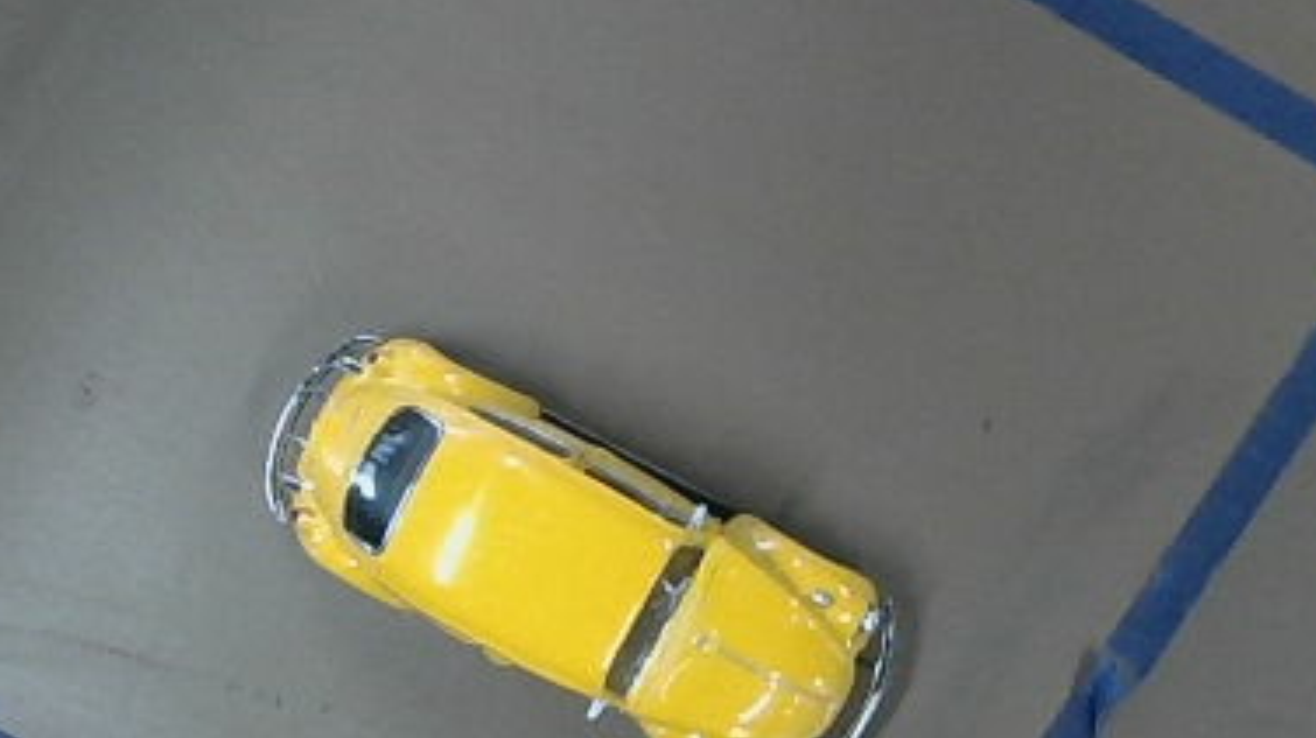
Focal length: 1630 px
### Check whether the width of the car is under 0.88 in.
A. Yes B. No
B

### Camera-to-car range?
A. 35.5 in B. 16.6 in C. 11.4 in D. 24.3 in
C

### Please, the length of the car?
A. 1.3 in B. 2.6 in C. 5.2 in
C

